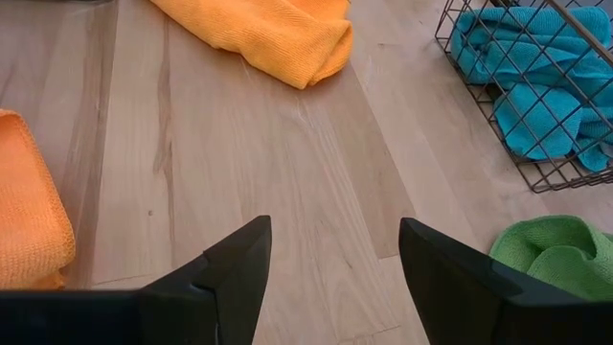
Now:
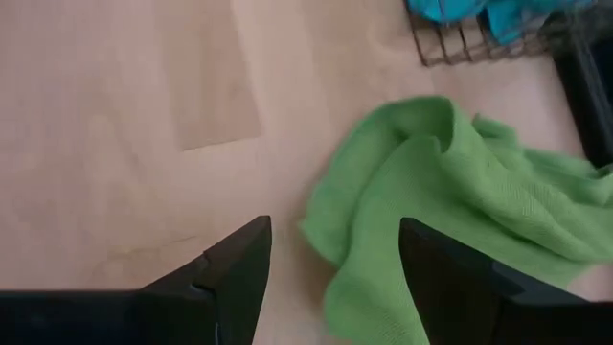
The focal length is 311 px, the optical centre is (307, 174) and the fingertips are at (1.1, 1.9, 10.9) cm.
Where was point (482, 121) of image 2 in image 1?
[605, 235]
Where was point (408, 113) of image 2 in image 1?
[541, 228]
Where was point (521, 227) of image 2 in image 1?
out of view
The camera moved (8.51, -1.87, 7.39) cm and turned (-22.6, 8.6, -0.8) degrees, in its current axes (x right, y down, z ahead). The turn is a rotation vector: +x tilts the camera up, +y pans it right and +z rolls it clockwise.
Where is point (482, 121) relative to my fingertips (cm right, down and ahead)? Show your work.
In image 1: (605, 235)
Lens distortion: small
Corrected for the turn = (605, 235) rotated by (22.6, -8.6, 0.8) degrees = (526, 114)
Disparity in x = 526 - 482 = 44 px
Pixels from centre = 526 - 307 = 219 px
Depth = (focal length * move right - pixels from centre * move ahead) / disparity = (311 * 8.51 - 219 * 7.39) / 44 = (2646.61 - 1618.41) / 44 = 1028.2 / 44 = 23.4 cm
Right of the camera = (x - centre x) * depth / focal length = (482 - 307) * 23.4 / 311 = 13.2 cm
Down from the camera = (y - centre y) * depth / focal length = (121 - 174) * 23.4 / 311 = -4.0 cm
Offset = (right, down, depth) - fingertips = (13.2, -4.0, 23.4) - (1.1, 1.9, 10.9) = (12.1, -5.9, 12.5) cm
Would the fingertips close on that exact spot? no
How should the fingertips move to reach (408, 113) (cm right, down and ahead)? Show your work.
In image 1: (541, 228)
Lens distortion: small
Corrected for the turn = (541, 228) rotated by (22.6, -8.6, 0.8) degrees = (476, 107)
Disparity in x = 476 - 408 = 68 px
Pixels from centre = 476 - 307 = 169 px
Depth = (focal length * move right - pixels from centre * move ahead) / disparity = (311 * 8.51 - 169 * 7.39) / 68 = (2646.61 - 1248.91) / 68 = 1397.7 / 68 = 20.6 cm
Right of the camera = (x - centre x) * depth / focal length = (408 - 307) * 20.6 / 311 = 6.7 cm
Down from the camera = (y - centre y) * depth / focal length = (113 - 174) * 20.6 / 311 = -4.0 cm
Offset = (right, down, depth) - fingertips = (6.7, -4.0, 20.6) - (1.1, 1.9, 10.9) = (5.6, -5.9, 9.7) cm
Would the fingertips close on that exact spot? no
